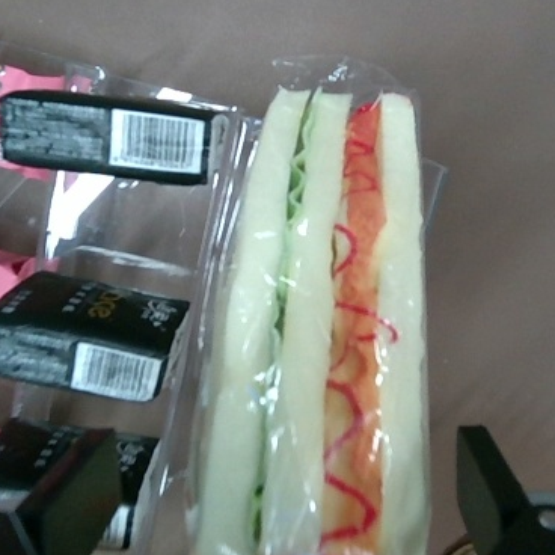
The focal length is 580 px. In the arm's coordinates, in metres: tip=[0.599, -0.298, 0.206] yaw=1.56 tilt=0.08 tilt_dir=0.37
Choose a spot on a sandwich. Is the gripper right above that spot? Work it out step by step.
Sandwich: pixel (328, 340)
Going straight down, the gripper lands at: (292, 432)
Error right in the image ≈ 0.010 m
Error up in the image ≈ 0.027 m
Image right, in the arm's axes = (cos(yaw), sin(yaw)) = (cos(1.56), sin(1.56)) = (0.011, 1.000)
Image up, in the arm's axes = (-sin(yaw), cos(yaw)) = (-1.000, 0.011)
Move = error right × image right + error up × image up = 0.010 × (0.011, 1.000) + 0.027 × (-1.000, 0.011) = (-0.027, 0.010) m
Goal = tip + move = (0.599, -0.298) + (-0.027, 0.010) = (0.572, -0.288) m
Distance to move = √((-0.027)² + 0.010²) = 0.029 m
Lined up (within 0.02 m)? 0.029 ≥ 0.02, so no
